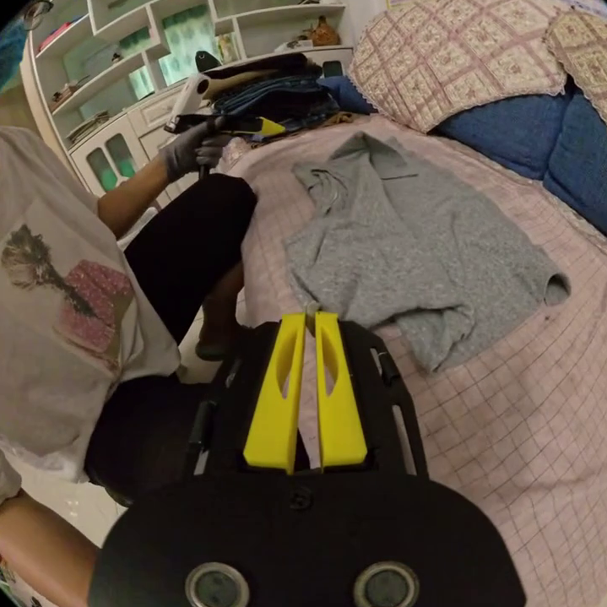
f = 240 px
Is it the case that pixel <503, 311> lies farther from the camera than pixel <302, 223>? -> no
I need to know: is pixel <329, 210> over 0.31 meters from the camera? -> yes
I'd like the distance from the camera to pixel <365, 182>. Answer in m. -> 0.508 meters
